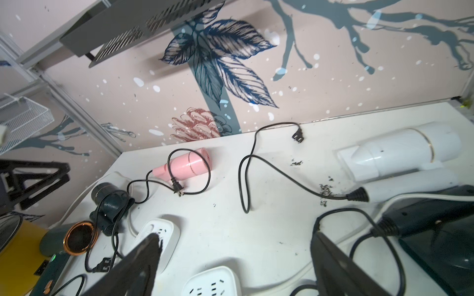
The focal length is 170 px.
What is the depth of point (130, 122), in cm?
69.2
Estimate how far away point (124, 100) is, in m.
0.62
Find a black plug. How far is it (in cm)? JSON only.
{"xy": [298, 138], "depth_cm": 44.0}
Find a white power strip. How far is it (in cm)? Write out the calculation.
Position in the image: (216, 282)
Edges: (187, 281), (239, 281)
Size in the image = 239 − 187 = 52 px
Physical size ≈ 8.9 cm
Distance = focal length × physical size ÷ size in the image = 170 × 8.9 ÷ 52 = 29.1 cm
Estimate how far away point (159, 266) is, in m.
0.33
